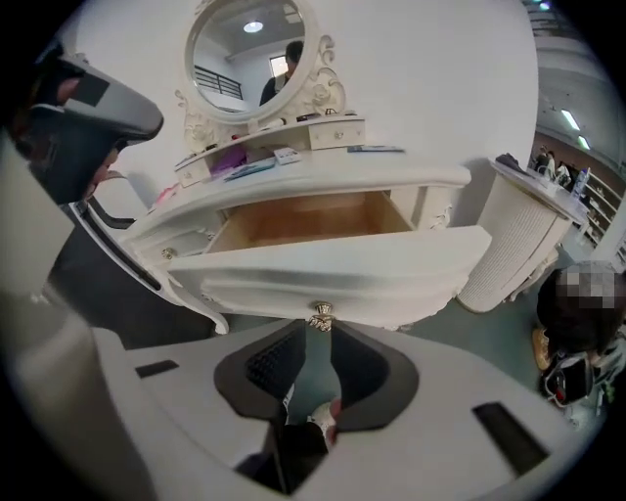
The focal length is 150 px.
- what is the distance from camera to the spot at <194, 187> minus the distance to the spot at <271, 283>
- 0.261 m.
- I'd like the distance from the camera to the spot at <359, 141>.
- 0.373 m.
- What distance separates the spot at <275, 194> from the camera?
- 0.206 m.
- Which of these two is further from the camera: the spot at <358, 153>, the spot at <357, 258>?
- The spot at <358, 153>.
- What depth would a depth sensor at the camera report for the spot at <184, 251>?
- 0.312 m.
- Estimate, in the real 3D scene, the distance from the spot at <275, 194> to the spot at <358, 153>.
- 0.217 m.
